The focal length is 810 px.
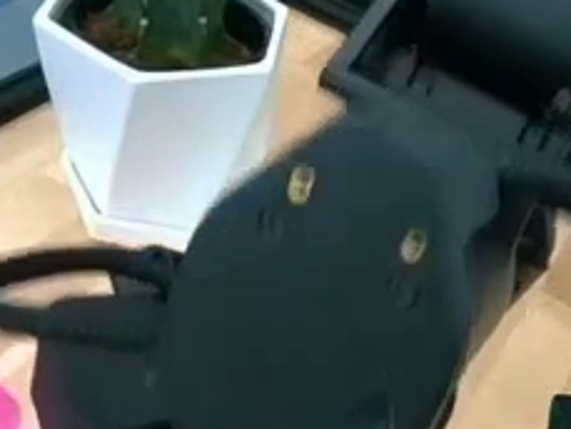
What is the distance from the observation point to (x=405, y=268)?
148 mm

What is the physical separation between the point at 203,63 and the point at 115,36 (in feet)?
0.163

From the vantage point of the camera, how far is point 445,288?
5.69 inches

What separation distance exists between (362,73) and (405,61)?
1.5 centimetres

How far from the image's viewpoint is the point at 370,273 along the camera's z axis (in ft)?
0.496

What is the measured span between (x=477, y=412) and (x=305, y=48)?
16.21 inches

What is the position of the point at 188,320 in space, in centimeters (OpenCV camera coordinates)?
(-1.9, 2.2, 16.9)

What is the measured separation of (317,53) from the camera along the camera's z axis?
0.767 metres

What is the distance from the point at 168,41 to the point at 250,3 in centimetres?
7.5

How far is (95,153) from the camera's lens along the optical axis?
0.498m

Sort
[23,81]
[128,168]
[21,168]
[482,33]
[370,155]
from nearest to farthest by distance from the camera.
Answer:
[370,155] → [482,33] → [128,168] → [21,168] → [23,81]

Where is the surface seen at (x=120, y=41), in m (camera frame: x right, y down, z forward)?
(-0.089, -0.096, 0.482)

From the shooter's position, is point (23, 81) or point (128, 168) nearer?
point (128, 168)

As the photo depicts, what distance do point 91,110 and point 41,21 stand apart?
2.03 inches

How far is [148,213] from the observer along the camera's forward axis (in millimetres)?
516

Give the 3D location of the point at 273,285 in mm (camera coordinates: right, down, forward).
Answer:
(-2, 14, 160)

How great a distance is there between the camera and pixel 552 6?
0.624 feet

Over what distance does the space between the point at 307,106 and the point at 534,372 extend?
1.006 feet

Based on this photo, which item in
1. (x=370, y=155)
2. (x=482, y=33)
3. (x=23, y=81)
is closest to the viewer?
(x=370, y=155)

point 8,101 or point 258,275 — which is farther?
point 8,101

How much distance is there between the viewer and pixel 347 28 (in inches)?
31.81

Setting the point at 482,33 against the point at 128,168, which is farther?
the point at 128,168

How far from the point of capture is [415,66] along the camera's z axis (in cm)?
20.6
